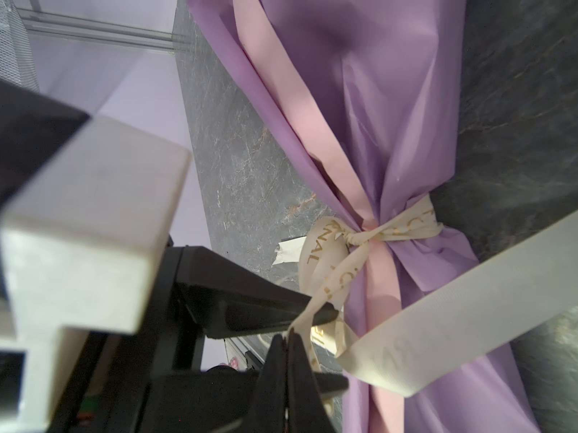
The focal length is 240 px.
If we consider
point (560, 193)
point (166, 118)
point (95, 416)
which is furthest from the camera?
point (166, 118)

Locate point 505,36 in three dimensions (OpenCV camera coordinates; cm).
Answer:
(9.4, -7.4, 10.5)

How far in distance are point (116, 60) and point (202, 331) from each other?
0.746 metres

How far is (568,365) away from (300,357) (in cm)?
12.5

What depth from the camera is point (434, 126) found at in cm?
9.0

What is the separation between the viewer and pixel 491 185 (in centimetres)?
12.0

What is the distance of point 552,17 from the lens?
93 millimetres

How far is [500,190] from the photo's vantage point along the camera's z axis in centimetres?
11.7

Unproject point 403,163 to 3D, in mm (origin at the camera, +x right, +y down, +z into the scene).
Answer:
(46, -20, 99)

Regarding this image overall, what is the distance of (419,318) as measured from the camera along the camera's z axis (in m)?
0.101

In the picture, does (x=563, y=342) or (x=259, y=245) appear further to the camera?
(x=259, y=245)

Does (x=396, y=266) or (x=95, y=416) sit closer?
(x=95, y=416)

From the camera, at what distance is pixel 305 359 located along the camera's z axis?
0.078 m

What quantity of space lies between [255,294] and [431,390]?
9.3 cm

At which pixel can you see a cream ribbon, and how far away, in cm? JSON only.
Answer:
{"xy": [398, 228], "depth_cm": 11.7}

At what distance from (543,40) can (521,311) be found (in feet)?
0.329

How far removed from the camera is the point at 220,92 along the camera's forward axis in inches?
15.67

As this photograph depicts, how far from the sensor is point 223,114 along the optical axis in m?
0.407
